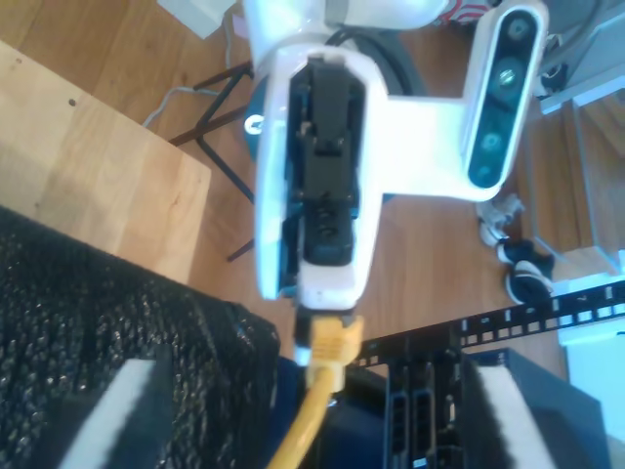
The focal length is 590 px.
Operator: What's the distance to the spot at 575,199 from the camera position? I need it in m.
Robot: 2.709
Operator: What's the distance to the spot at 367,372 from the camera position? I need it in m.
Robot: 0.757
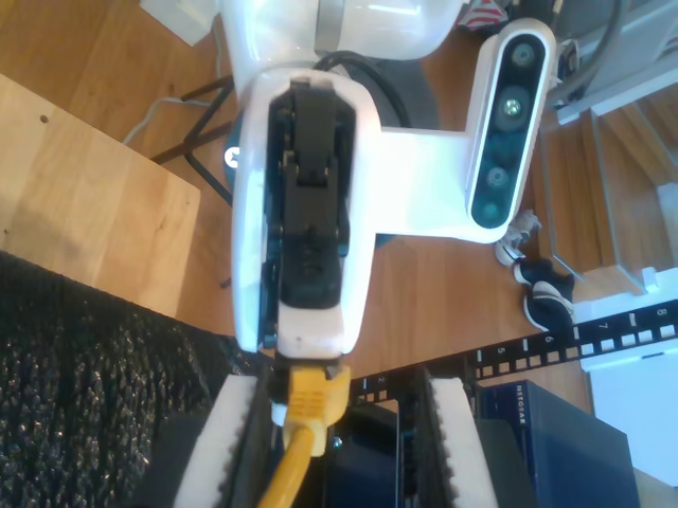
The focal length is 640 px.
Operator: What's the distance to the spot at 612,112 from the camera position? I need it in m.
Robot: 2.955
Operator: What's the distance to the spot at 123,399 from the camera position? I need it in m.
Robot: 0.501
